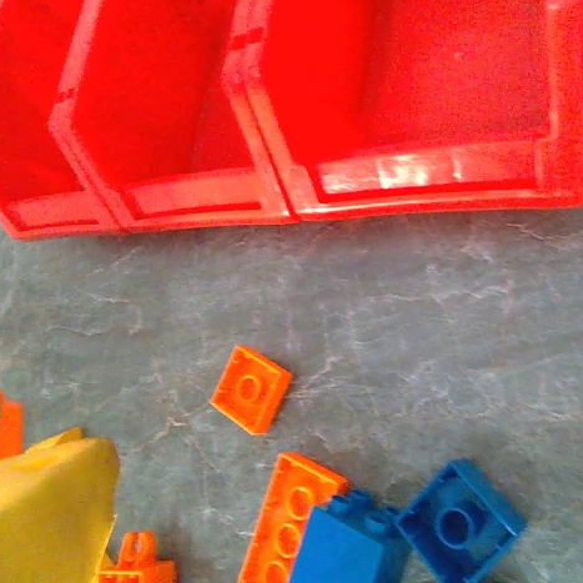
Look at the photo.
- Horizontally speaking, is the single-stud brick @ <251, 390> right of the tool tip? True or false?
- false
- How far is the single-stud brick @ <251, 390> from where the picture was taken (cm)?
- 23.6 cm
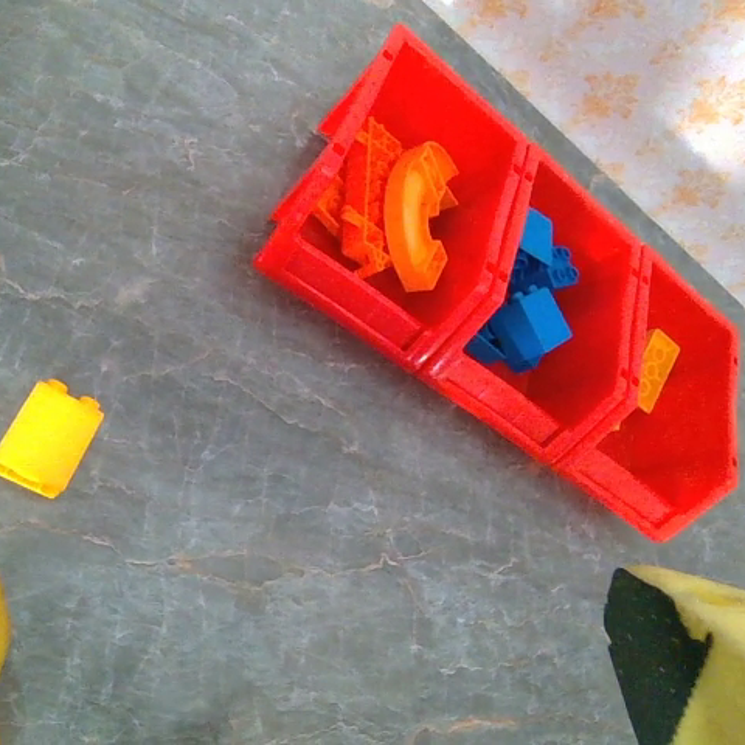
- Horizontally speaking, is the small blue plastic lego brick @ <528, 326> right of the tool tip? True or false?
- true
- How far is the small blue plastic lego brick @ <528, 326> from where the picture was taken (cm)?
- 39.6 cm
